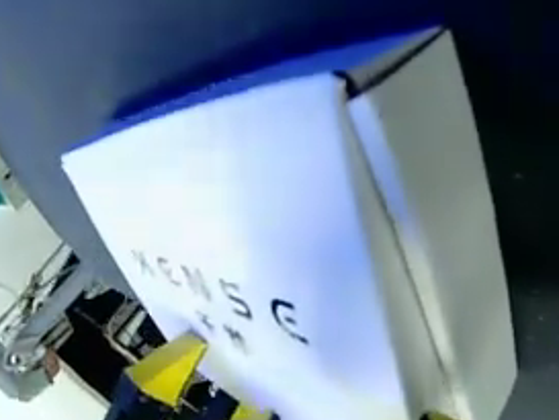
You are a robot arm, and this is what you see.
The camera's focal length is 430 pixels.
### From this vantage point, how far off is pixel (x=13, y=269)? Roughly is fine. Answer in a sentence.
Pixel (x=13, y=269) has a depth from the camera of 100 inches.

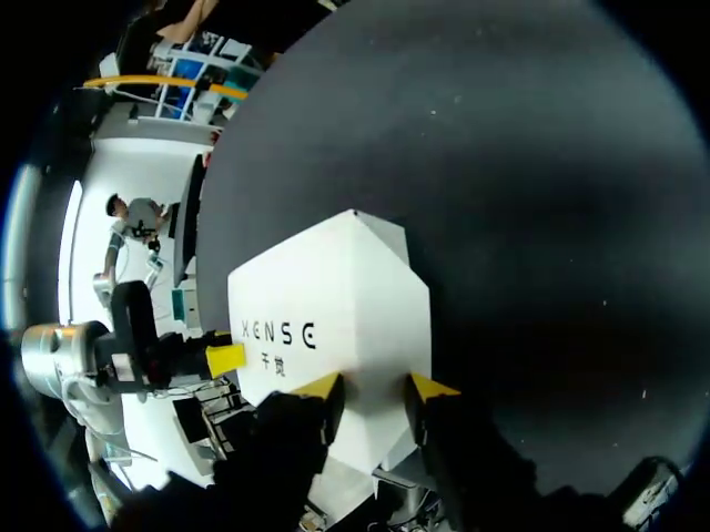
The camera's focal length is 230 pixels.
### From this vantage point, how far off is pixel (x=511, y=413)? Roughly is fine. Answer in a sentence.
Pixel (x=511, y=413) has a depth from the camera of 4 inches.

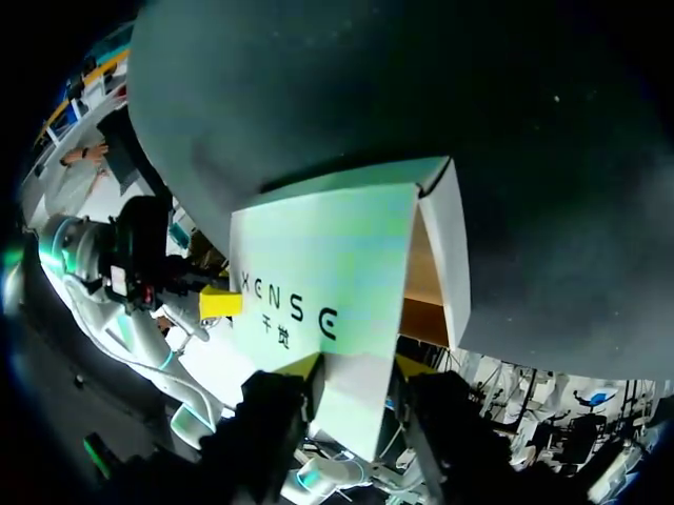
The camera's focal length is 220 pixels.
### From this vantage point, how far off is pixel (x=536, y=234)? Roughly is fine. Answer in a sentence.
Pixel (x=536, y=234) has a depth from the camera of 3 inches.

